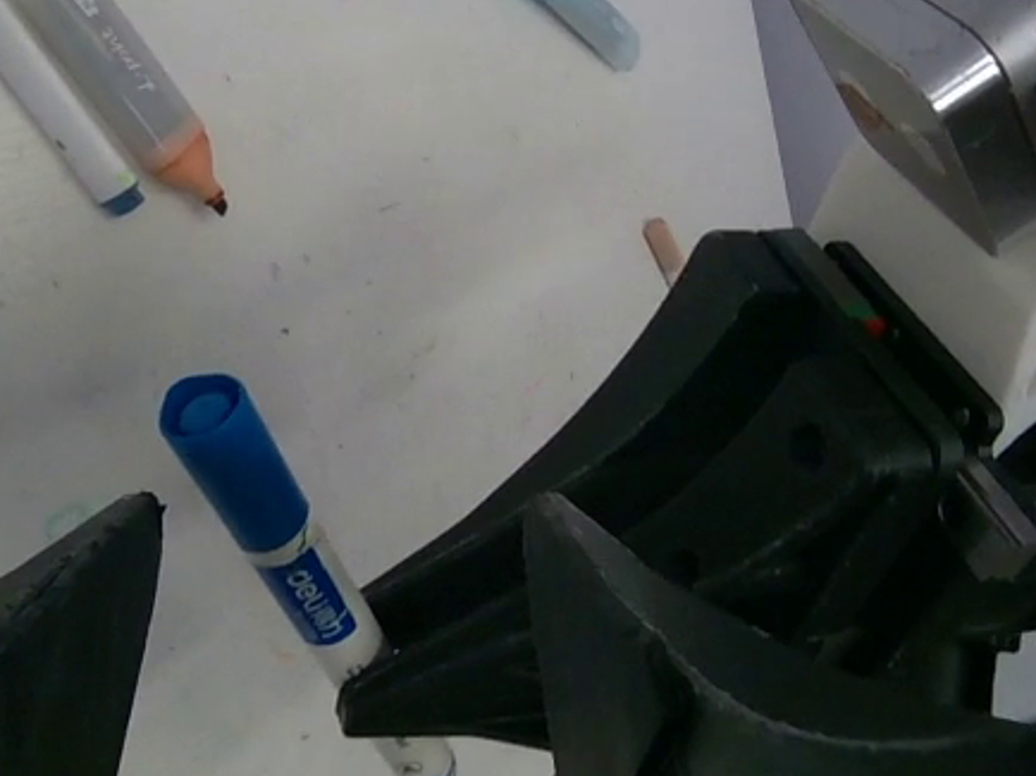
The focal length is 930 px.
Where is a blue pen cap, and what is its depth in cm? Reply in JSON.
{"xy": [216, 433], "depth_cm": 14.5}
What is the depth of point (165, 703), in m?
0.28
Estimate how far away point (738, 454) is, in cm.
15.7
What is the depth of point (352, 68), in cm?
34.8
